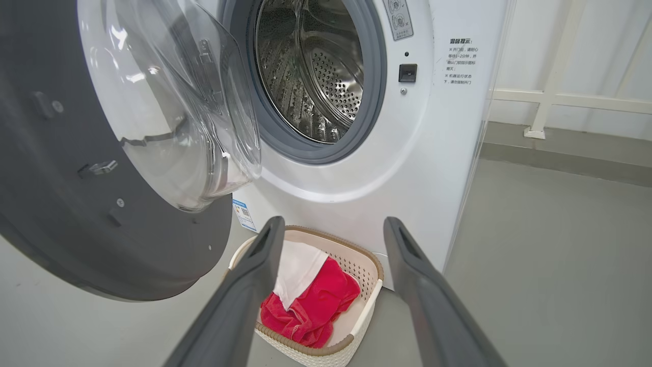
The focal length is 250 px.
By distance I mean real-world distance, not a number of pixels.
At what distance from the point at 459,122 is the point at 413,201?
0.140 meters

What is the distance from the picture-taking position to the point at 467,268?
1.925 feet

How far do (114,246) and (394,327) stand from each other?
49.6cm

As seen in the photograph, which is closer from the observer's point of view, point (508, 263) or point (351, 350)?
point (351, 350)

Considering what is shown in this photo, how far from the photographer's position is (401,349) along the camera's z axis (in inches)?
18.12

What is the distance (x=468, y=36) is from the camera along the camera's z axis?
0.251m

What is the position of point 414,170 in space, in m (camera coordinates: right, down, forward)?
(0.130, -0.017, 0.361)

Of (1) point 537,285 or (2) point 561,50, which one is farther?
(2) point 561,50

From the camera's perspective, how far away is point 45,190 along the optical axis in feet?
0.450

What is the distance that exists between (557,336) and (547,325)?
2.2 centimetres

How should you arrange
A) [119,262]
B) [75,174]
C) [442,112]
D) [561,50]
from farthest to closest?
[561,50] → [442,112] → [119,262] → [75,174]

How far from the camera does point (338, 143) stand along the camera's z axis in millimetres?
428

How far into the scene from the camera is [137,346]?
1.689 feet

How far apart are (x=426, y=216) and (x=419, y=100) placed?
0.577 feet

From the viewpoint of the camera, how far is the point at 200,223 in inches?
10.79

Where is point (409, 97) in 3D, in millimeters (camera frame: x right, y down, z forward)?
(113, -112, 329)

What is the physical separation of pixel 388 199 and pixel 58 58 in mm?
396

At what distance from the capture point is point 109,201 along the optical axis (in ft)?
0.570

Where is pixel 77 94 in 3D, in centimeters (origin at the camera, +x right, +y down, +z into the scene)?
(-16.4, -5.8, 15.9)

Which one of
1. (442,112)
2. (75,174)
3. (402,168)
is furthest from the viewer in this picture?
(402,168)

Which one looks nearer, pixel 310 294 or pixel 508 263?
pixel 310 294

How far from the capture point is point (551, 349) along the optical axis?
16.69 inches

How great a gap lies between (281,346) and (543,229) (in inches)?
28.34
